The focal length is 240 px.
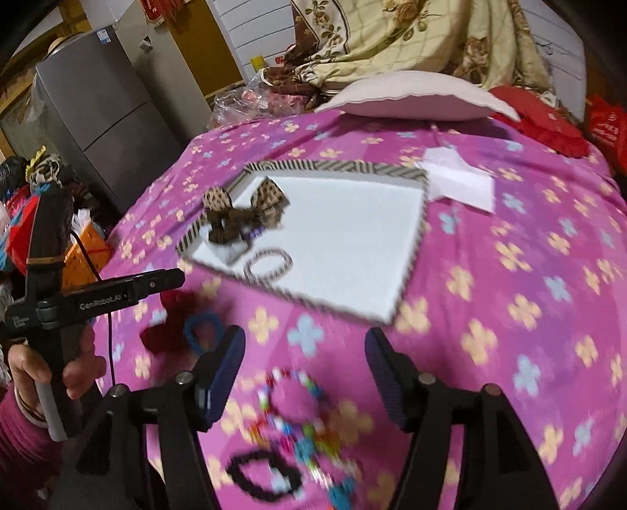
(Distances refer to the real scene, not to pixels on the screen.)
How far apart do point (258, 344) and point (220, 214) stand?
18.0cm

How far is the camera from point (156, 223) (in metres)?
0.512

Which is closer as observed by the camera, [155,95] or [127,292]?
[127,292]

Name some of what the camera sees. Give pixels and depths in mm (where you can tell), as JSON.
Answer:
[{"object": "white tray", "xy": [352, 232], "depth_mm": 300}, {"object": "blue ring hair tie", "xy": [204, 327]}, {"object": "multicoloured bead bracelet", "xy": [294, 411]}, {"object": "black ring hair tie", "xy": [262, 474]}, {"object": "pink floral bedspread", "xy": [528, 255]}]

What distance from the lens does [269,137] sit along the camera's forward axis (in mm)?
589

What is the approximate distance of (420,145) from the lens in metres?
0.382

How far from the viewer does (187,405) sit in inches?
2.57

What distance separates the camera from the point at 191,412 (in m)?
0.064

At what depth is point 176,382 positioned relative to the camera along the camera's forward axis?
0.234 feet

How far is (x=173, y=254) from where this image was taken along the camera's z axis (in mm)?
400

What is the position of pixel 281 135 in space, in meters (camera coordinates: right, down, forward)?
(-0.055, -0.355, 0.573)

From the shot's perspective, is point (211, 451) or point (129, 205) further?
point (129, 205)

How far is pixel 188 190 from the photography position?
554 mm

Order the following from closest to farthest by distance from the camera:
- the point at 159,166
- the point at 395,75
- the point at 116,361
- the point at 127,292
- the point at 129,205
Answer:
1. the point at 127,292
2. the point at 116,361
3. the point at 395,75
4. the point at 129,205
5. the point at 159,166

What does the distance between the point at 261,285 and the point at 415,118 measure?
49.0 centimetres

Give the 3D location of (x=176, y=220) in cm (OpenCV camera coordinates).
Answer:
(-26.8, -10.2, 45.3)

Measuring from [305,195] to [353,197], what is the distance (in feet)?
0.265

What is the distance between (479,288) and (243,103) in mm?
1013
